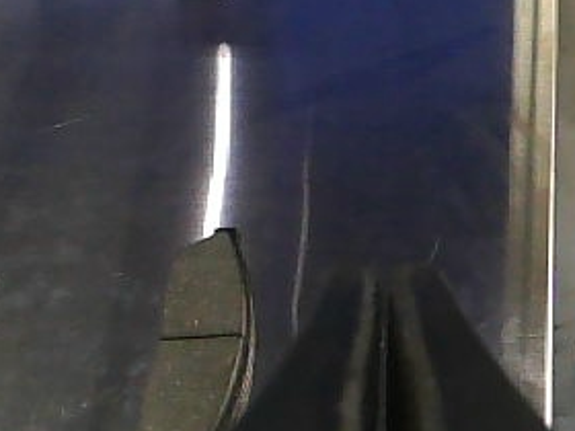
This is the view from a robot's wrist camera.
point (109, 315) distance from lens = 433 mm
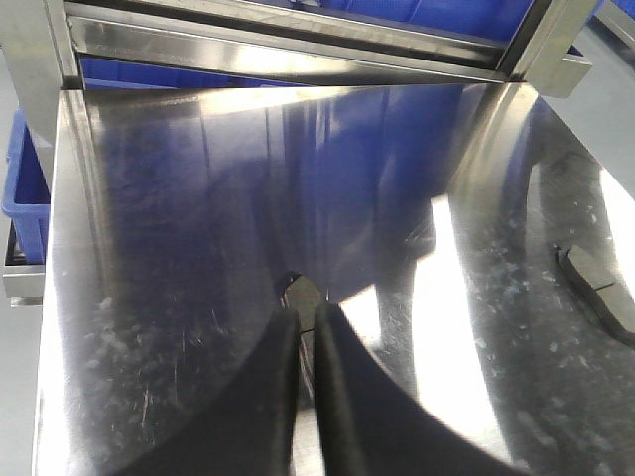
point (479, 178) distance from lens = 545 mm
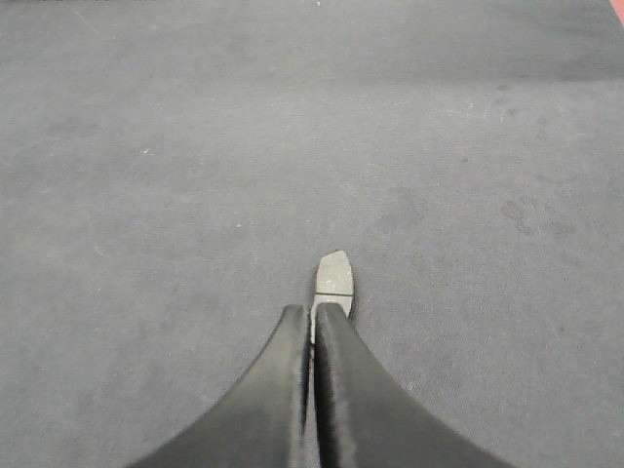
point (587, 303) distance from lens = 403 mm
